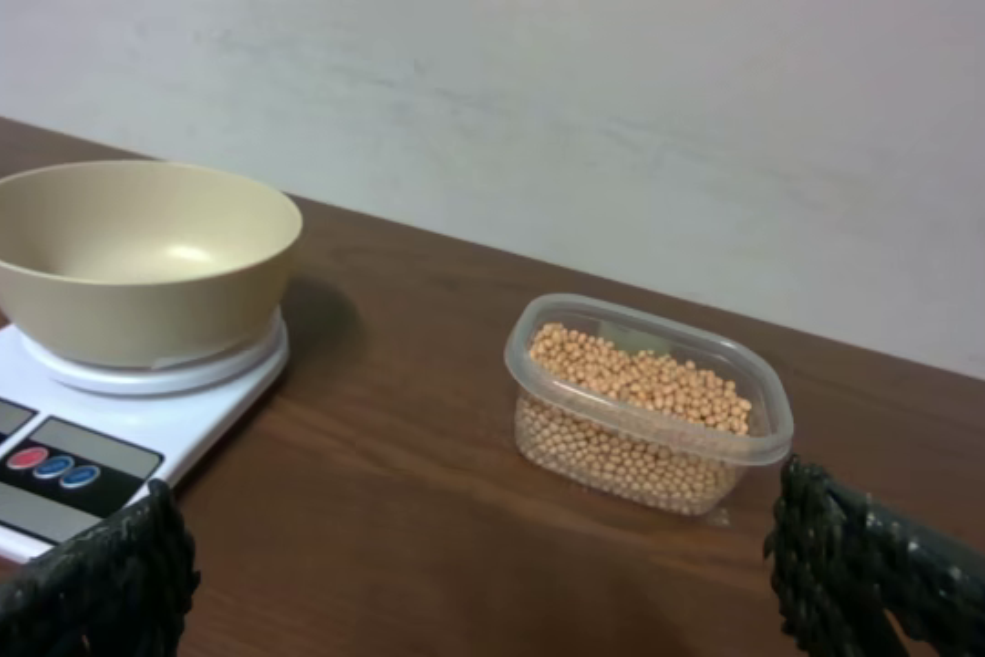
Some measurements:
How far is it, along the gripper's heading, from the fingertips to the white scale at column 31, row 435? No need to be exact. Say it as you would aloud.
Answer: one hundred sixty-three millimetres
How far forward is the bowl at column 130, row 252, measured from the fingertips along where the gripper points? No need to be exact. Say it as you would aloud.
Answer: three hundred one millimetres
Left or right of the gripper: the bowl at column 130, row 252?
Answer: left
